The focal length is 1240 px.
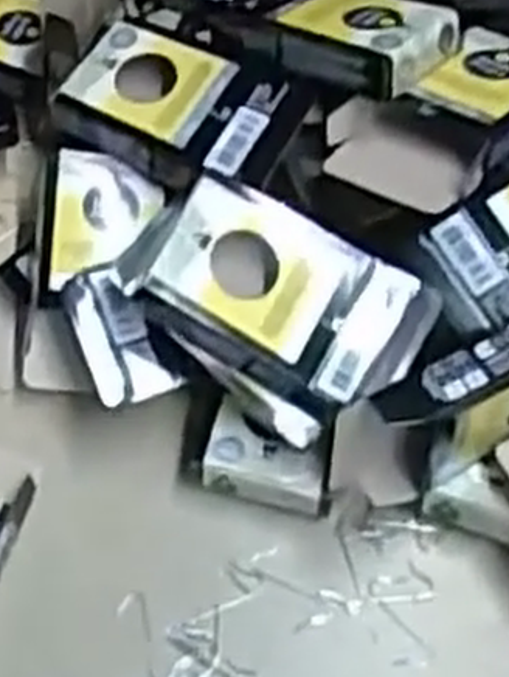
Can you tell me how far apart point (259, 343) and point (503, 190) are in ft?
0.37

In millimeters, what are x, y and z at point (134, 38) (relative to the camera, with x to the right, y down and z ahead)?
(-51, -127, 515)

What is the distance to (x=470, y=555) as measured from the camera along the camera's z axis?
1.628ft

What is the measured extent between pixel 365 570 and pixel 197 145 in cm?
17.8

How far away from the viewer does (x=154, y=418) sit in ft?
1.65

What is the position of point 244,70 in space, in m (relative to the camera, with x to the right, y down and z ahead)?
(-0.004, -0.110, 0.504)

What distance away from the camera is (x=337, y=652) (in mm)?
474

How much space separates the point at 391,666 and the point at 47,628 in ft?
0.42

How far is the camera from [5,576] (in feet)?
1.56

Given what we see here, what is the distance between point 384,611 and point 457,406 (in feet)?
0.30

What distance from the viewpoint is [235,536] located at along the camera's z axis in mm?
489

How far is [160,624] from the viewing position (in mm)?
473

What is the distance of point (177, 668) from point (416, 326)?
15.3cm

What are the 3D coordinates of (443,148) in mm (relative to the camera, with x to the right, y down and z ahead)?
(72, -74, 483)

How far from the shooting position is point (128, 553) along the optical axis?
485 millimetres

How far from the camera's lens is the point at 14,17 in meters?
0.56

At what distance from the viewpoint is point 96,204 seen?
1.658ft
